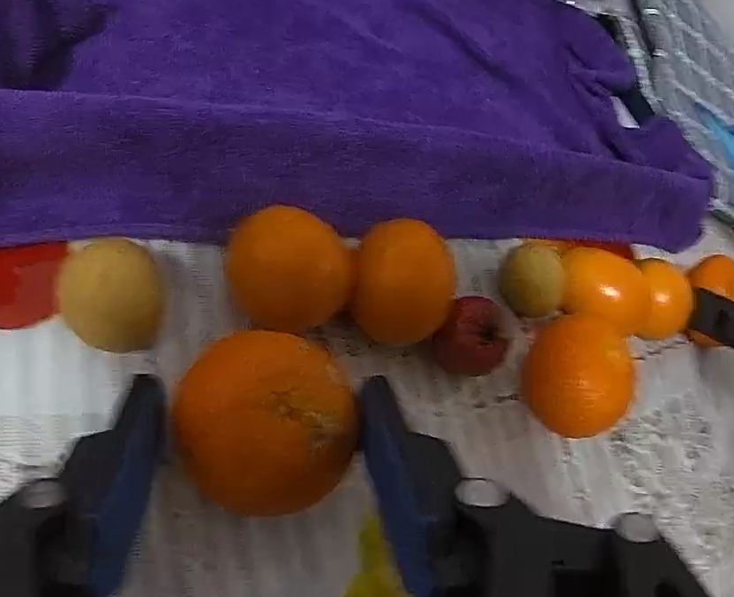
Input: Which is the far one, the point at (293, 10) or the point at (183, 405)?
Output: the point at (293, 10)
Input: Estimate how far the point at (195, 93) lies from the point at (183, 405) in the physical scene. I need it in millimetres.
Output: 115 millimetres
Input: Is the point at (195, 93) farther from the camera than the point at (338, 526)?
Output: yes
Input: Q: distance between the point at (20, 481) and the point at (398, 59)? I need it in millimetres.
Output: 220 millimetres
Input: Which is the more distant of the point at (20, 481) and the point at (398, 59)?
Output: the point at (398, 59)
